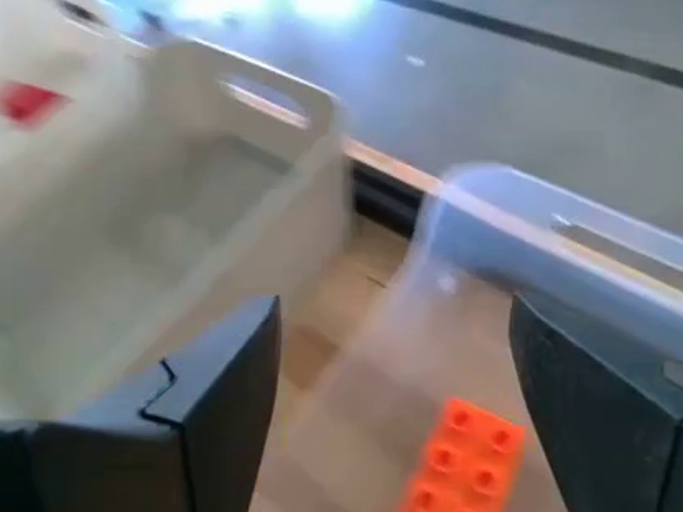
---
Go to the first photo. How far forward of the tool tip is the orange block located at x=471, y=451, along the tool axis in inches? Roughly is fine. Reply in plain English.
2 inches from the fingertips.

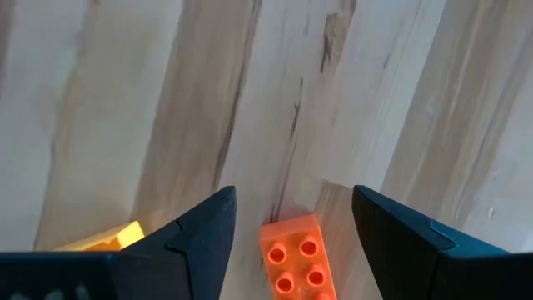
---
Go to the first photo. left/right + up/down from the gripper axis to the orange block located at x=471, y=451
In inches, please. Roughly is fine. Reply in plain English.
Jog 1 inch to the right and 4 inches down.

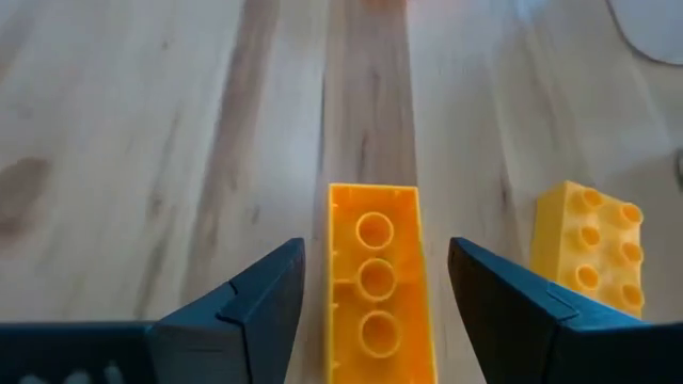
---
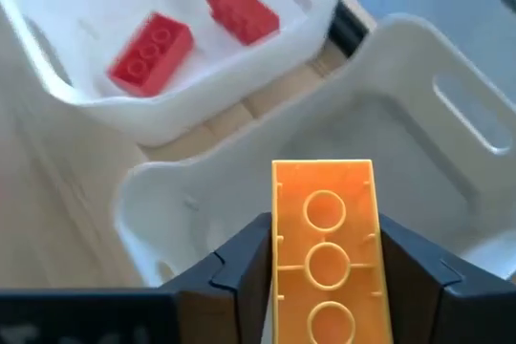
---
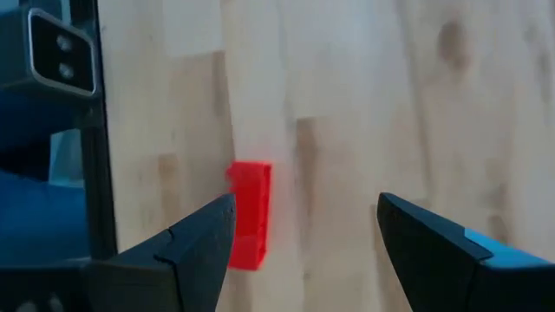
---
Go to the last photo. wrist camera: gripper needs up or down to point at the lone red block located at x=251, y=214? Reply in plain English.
Move down in the image.

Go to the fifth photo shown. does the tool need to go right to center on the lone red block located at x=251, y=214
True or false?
false

